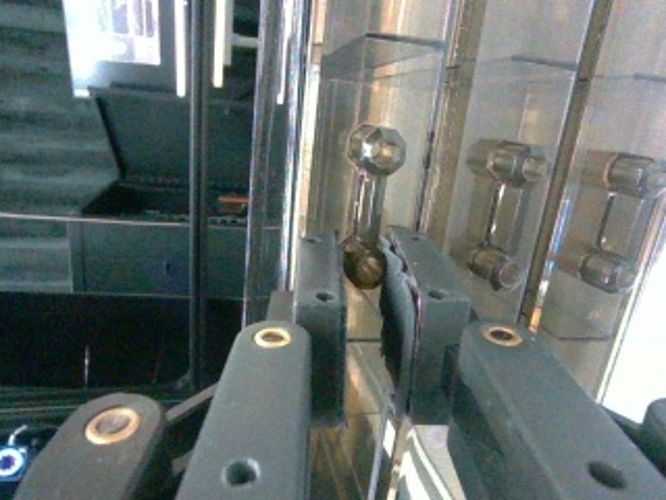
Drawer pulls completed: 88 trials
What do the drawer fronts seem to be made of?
Clear plastic or acrylic
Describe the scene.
A dark gripper with two fingers reaches toward a handle on a row of clear, see-through drawers or panels. More handles of the same kind are lined up to the right. On the left is a dim area with a dark open box or case and a vertical pole.
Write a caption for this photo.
A dark gripper closes in on a shiny handle on a set of transparent drawers.
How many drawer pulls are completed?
88 trials of drawer pulls are completed.
Work out how far the small metal knob handle at (x=365, y=261) is from the camera's viewpoint.
101 mm.
